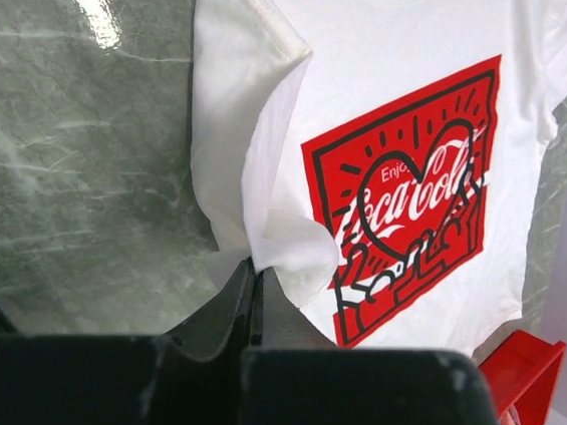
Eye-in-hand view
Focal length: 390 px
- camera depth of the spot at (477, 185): 47.1 cm
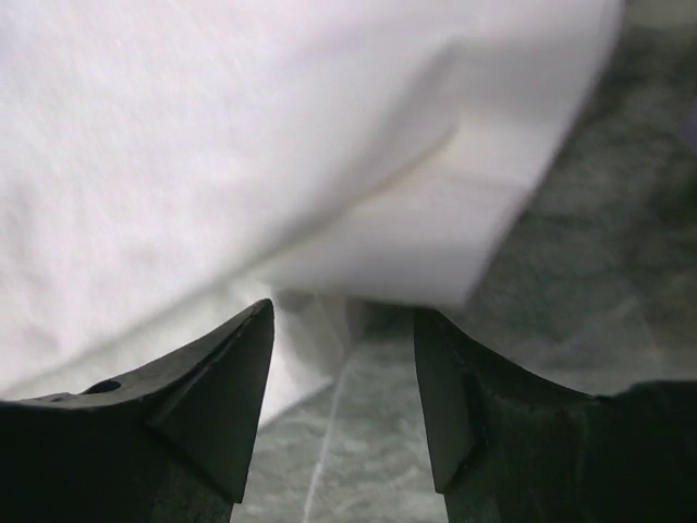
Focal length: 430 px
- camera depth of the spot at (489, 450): 6.1 cm
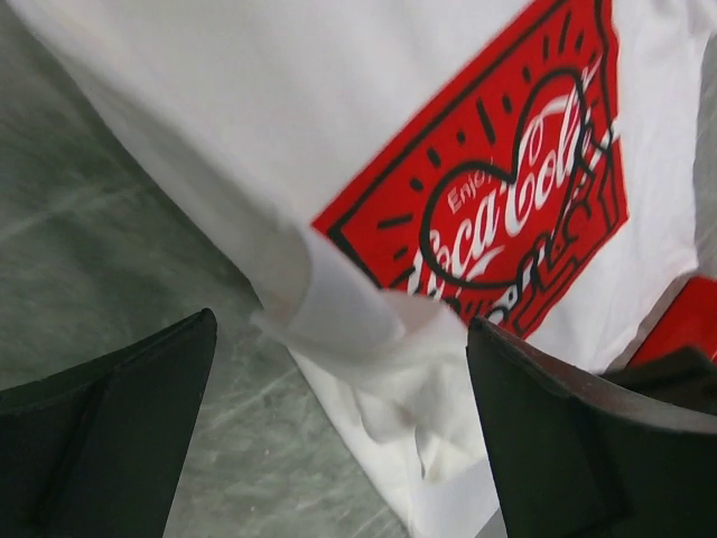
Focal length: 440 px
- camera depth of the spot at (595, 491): 6.9 cm
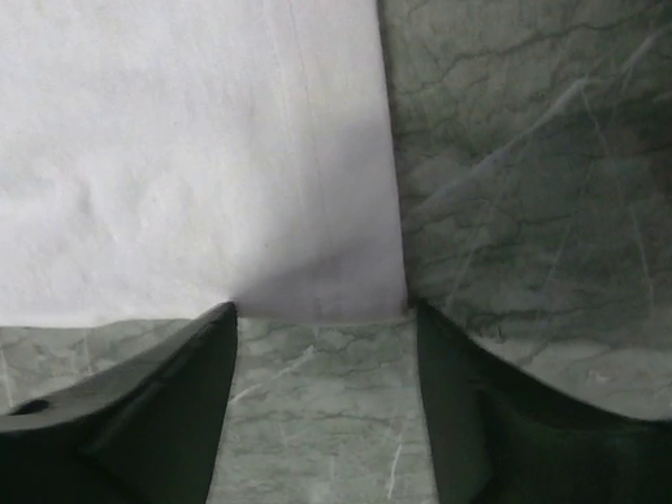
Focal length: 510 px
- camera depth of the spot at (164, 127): 13.5 cm
